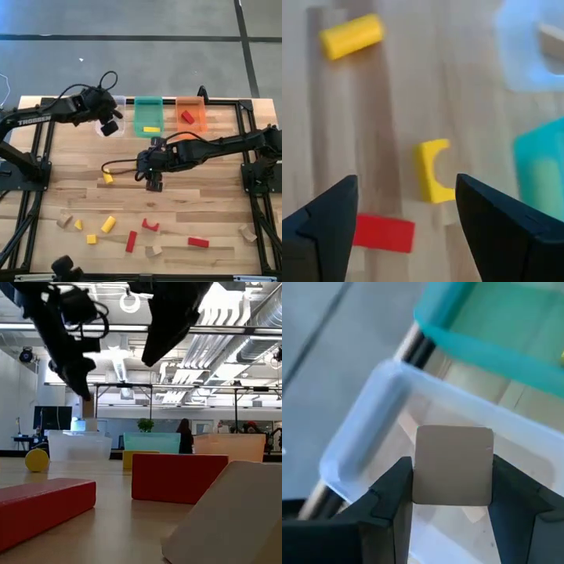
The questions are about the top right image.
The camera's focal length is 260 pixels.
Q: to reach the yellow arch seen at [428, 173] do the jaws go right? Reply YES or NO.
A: YES.
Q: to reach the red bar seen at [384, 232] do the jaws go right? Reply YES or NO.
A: NO.
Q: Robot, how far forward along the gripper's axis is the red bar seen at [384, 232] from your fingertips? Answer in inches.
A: 4.3 in.
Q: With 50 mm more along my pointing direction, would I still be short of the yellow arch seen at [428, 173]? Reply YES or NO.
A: YES.
